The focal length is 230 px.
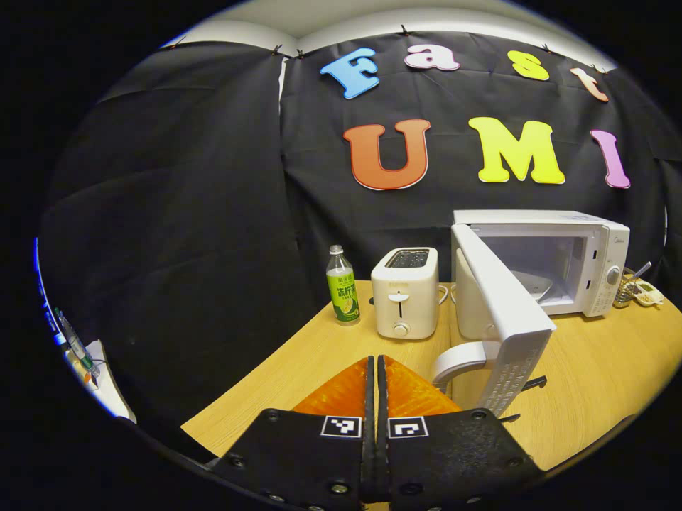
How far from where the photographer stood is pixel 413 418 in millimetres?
61

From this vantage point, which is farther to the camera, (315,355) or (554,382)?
(315,355)

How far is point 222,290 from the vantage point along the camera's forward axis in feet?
2.217

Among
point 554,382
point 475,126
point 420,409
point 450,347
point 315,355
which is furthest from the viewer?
point 475,126

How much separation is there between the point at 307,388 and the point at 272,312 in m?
0.519

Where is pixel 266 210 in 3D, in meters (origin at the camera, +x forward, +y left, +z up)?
(0.735, 0.258, 0.172)

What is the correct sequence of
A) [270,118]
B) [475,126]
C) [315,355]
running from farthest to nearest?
[270,118], [475,126], [315,355]

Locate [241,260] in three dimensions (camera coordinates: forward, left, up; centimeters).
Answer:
(70.8, 33.6, -1.8)

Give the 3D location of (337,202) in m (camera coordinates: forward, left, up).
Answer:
(0.758, 0.015, 0.205)

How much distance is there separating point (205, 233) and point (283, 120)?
0.552 m

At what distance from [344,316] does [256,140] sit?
0.701 meters

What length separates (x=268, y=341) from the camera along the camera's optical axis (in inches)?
31.11

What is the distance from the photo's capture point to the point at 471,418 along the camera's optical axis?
0.173 feet

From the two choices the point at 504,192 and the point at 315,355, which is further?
the point at 504,192

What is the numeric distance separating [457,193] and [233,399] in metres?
0.827

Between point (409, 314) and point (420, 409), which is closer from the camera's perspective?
point (420, 409)

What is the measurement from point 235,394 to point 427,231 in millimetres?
706

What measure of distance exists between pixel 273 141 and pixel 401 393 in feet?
2.837

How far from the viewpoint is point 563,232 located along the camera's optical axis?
0.254 metres

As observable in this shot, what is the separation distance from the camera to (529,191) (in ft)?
1.704

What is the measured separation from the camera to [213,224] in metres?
0.635

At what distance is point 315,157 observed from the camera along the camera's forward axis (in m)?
0.741

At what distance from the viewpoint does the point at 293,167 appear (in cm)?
76.5
